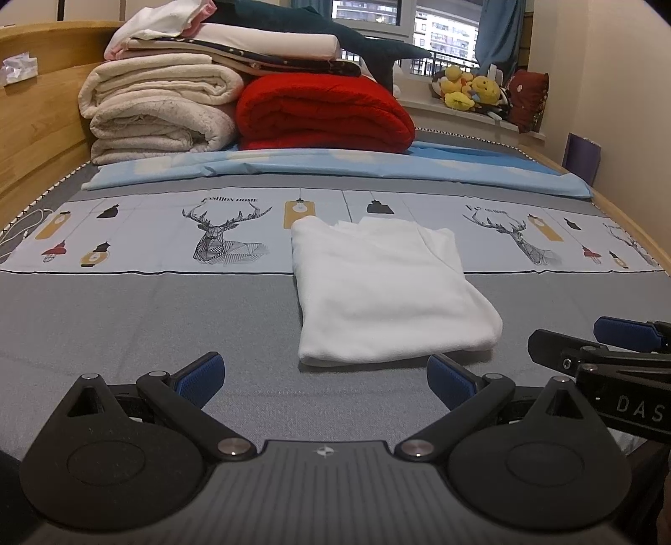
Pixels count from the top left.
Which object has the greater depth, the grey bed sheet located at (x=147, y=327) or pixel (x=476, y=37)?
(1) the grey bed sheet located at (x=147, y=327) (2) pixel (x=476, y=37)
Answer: (2)
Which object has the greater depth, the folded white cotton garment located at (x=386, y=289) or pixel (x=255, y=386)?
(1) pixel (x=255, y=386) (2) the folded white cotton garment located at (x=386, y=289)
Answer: (2)
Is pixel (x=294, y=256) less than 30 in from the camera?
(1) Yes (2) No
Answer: (1)
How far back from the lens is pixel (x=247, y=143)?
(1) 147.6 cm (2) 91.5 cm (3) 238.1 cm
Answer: (2)
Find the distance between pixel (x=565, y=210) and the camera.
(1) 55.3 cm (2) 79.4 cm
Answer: (2)
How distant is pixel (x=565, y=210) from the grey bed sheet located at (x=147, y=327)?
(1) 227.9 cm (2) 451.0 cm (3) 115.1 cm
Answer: (3)
